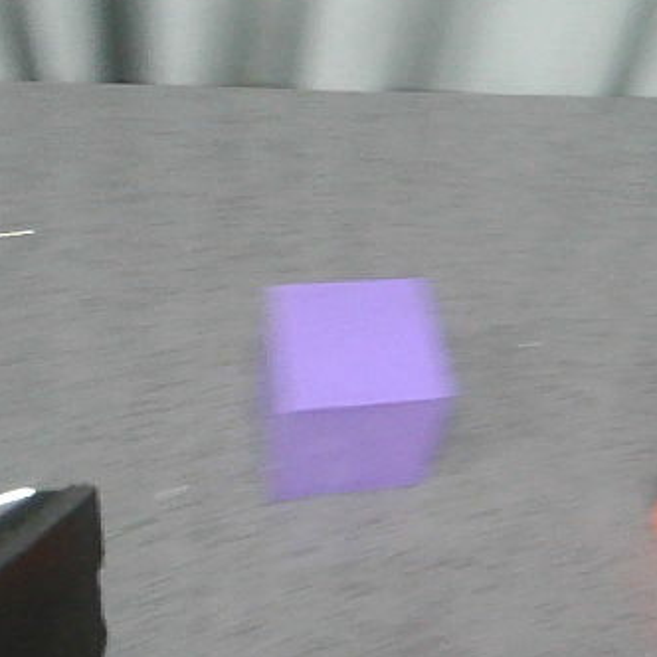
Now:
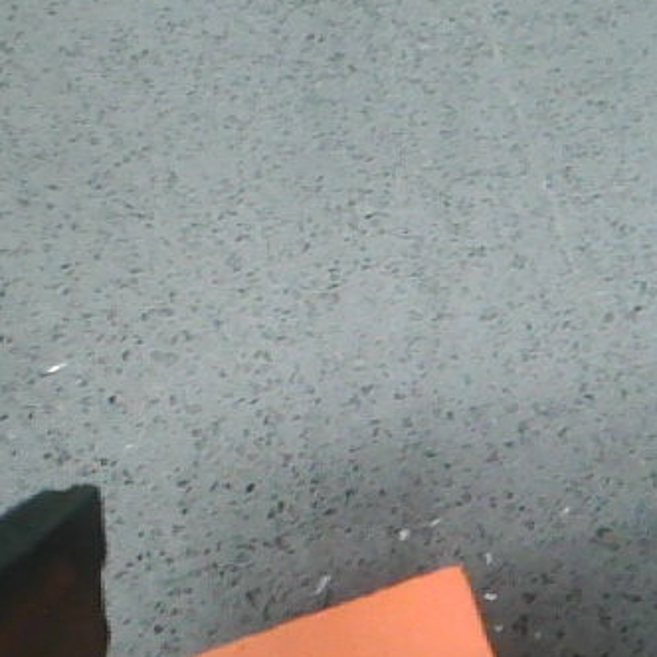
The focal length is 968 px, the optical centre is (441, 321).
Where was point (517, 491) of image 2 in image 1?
out of view
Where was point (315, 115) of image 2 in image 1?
[641, 224]
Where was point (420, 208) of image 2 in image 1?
out of view
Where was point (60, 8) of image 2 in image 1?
[482, 158]
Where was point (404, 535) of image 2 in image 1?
out of view
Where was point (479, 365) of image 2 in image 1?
out of view
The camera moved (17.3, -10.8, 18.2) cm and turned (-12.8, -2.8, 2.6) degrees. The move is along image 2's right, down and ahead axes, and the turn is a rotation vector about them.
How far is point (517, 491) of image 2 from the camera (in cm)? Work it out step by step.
Same point in image 1: out of view, so can't triangulate
Depth ~ 26.5 cm
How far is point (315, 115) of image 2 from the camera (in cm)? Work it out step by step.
Same point in image 1: (641, 224)
Lens distortion: small
Without the rotation = (641, 224) rotated by (12.8, 2.8, -2.6) degrees = (693, -17)
Disparity in x = 693 - 315 = 378 px
Pixels from centre = 693 - 441 = 252 px
Depth = (focal length * move right - pixels from centre * move ahead) / disparity = (968 * 17.3 - 252 * 18.2) / 378 = (16746.4 - 4586.4) / 378 = 12160 / 378 = 32.2 cm
